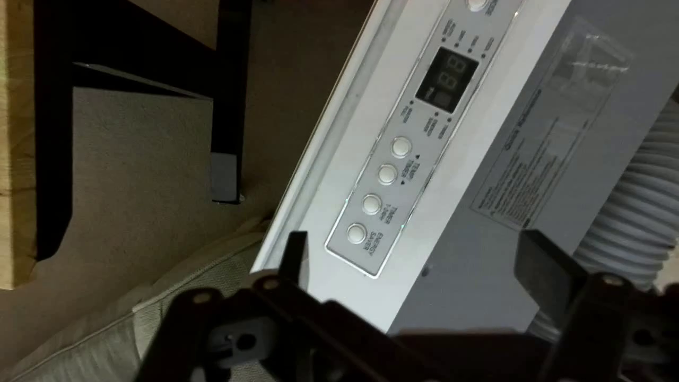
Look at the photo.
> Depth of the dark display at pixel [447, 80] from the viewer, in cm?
About 27.7 cm.
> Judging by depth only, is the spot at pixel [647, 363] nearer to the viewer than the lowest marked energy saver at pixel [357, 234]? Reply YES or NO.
YES.
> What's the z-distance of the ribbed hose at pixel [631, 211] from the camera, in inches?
About 12.5 in.
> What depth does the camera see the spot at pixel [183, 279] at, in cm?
About 48.0 cm.
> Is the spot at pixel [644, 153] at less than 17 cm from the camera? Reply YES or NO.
NO.
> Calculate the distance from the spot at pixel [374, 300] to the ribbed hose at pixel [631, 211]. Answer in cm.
About 22.3 cm.
